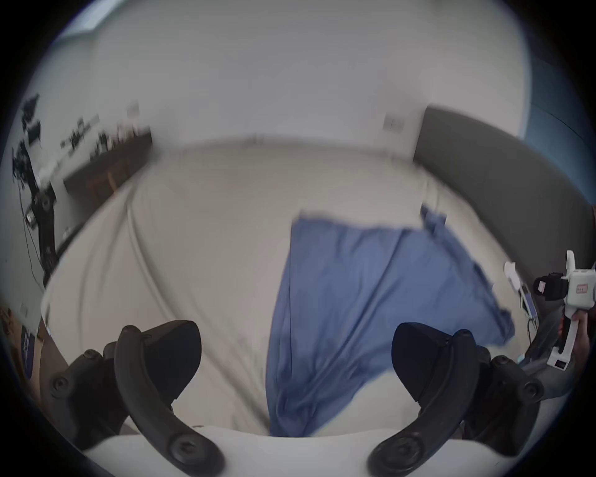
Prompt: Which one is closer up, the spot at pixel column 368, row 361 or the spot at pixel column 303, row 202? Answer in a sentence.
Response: Between the spot at pixel column 368, row 361 and the spot at pixel column 303, row 202, the one that comes first in depth is the spot at pixel column 368, row 361.

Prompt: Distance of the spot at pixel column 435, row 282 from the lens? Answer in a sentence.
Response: From the lens, the spot at pixel column 435, row 282 is about 353 mm away.

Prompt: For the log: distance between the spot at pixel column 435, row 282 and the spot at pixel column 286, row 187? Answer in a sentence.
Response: As the crow flies, the spot at pixel column 435, row 282 to the spot at pixel column 286, row 187 is 563 mm.

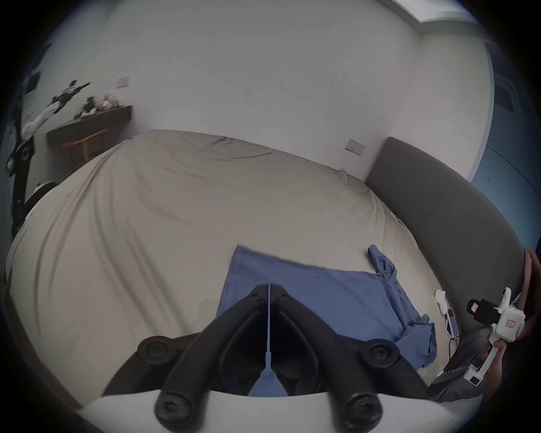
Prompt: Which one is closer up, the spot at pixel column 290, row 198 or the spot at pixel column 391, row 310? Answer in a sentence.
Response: Between the spot at pixel column 290, row 198 and the spot at pixel column 391, row 310, the one that comes first in depth is the spot at pixel column 391, row 310.

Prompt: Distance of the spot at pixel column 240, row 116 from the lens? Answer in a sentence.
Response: From the lens, the spot at pixel column 240, row 116 is about 1019 mm away.

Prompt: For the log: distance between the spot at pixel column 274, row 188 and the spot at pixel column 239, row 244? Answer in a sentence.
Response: As the crow flies, the spot at pixel column 274, row 188 to the spot at pixel column 239, row 244 is 356 mm.

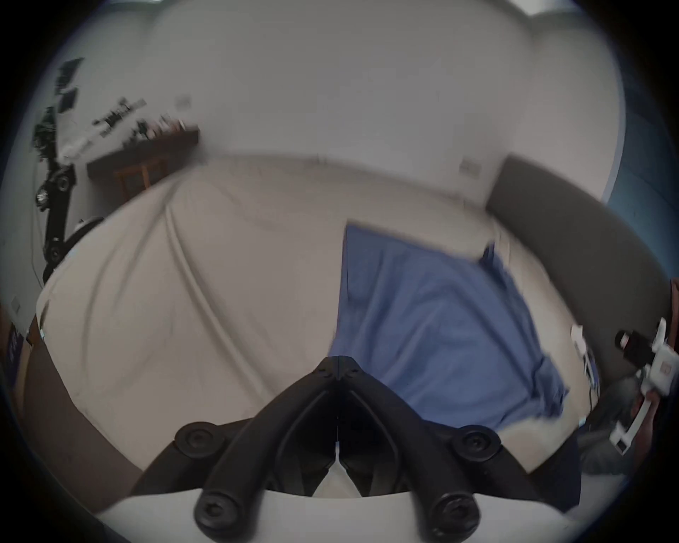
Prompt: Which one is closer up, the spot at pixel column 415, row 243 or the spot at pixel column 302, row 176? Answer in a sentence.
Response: Between the spot at pixel column 415, row 243 and the spot at pixel column 302, row 176, the one that comes first in depth is the spot at pixel column 415, row 243.

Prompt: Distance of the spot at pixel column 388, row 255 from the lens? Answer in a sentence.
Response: From the lens, the spot at pixel column 388, row 255 is about 486 mm away.

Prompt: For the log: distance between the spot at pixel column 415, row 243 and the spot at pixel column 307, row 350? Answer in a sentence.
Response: As the crow flies, the spot at pixel column 415, row 243 to the spot at pixel column 307, row 350 is 445 mm.

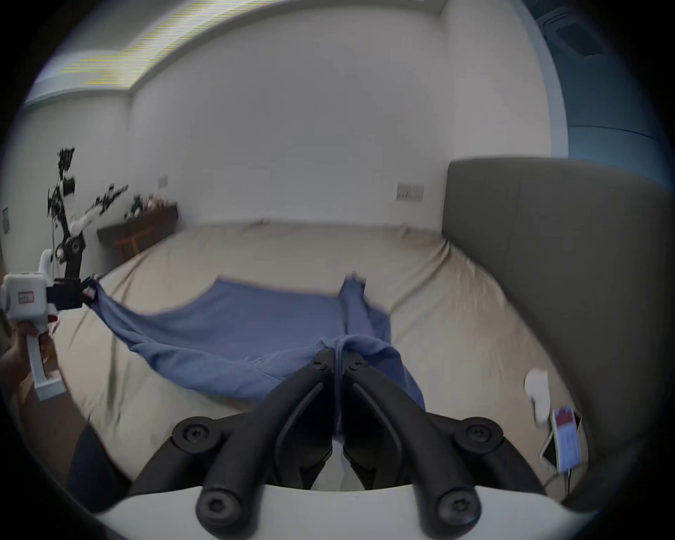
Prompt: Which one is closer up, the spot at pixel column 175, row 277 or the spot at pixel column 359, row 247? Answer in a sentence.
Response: Between the spot at pixel column 175, row 277 and the spot at pixel column 359, row 247, the one that comes first in depth is the spot at pixel column 175, row 277.

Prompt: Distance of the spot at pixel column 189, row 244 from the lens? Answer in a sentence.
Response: From the lens, the spot at pixel column 189, row 244 is about 997 mm away.

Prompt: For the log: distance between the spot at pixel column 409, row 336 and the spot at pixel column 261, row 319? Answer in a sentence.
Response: As the crow flies, the spot at pixel column 409, row 336 to the spot at pixel column 261, row 319 is 368 mm.

